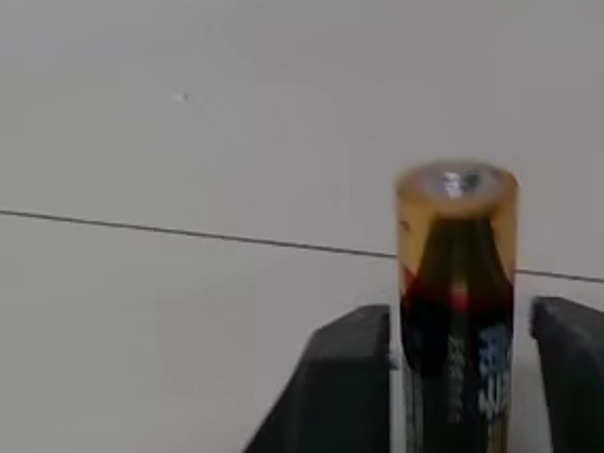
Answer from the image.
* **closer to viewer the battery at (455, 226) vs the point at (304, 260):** the battery at (455, 226)
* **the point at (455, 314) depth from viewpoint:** 0.085m
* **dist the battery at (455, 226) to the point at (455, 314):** 0.010m
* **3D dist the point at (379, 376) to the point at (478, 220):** 0.020m
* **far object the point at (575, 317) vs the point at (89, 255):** the point at (89, 255)
